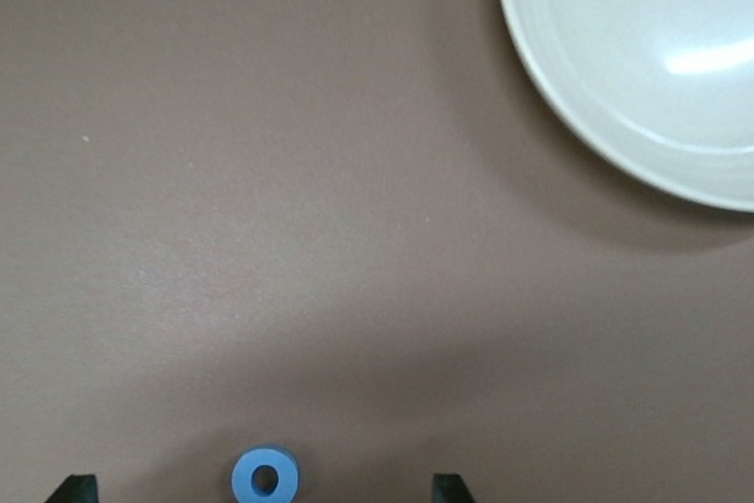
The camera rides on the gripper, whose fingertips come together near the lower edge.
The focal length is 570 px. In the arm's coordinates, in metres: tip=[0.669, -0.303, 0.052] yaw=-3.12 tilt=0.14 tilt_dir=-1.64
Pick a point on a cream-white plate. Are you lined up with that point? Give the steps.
Cream-white plate: pixel (636, 12)
Going straight down, the gripper lands at: (274, 438)
Error right in the image ≈ 0.154 m
Error up in the image ≈ 0.171 m
Image right, in the arm's axes = (cos(yaw), sin(yaw)) = (cos(-3.12), sin(-3.12)) = (-1.000, -0.022)
Image up, in the arm's axes = (-sin(yaw), cos(yaw)) = (0.022, -1.000)
Move = error right * image right + error up * image up = 0.154 * (-1.000, -0.022) + 0.171 * (0.022, -1.000) = (-0.150, -0.174) m
Target = tip + move = (0.669, -0.303) + (-0.150, -0.174) = (0.519, -0.477) m
Length of the move = sqrt((-0.150)^2 + (-0.174)^2) = 0.230 m
Lined up (within 0.02 m)? 0.230 >= 0.02, so no
